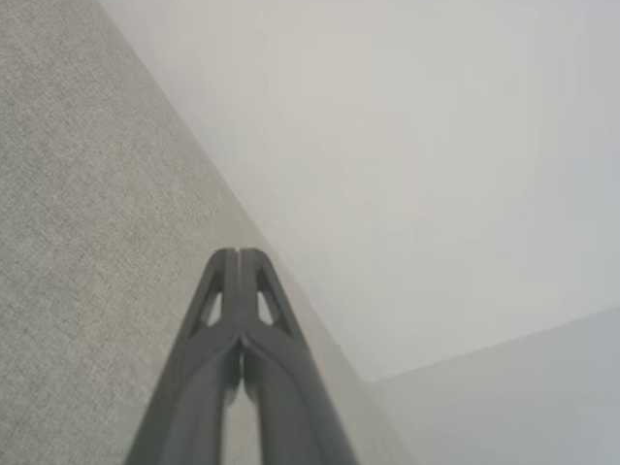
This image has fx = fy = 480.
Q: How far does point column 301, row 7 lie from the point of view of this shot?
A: 555 mm
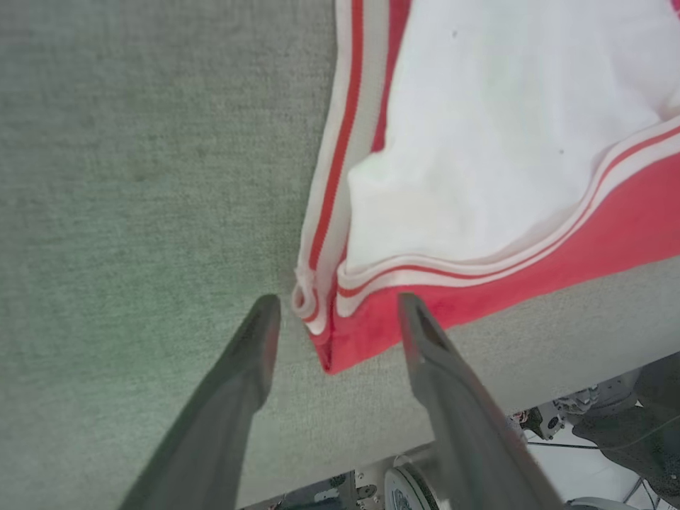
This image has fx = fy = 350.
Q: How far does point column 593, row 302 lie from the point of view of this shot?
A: 195 mm
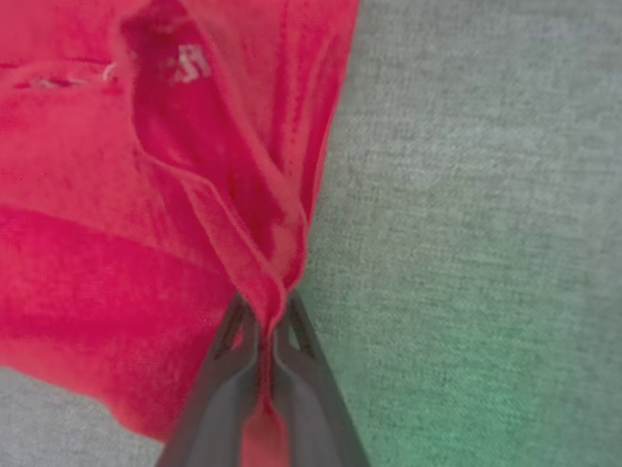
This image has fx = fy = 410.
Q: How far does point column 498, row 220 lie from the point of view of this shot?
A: 95 mm
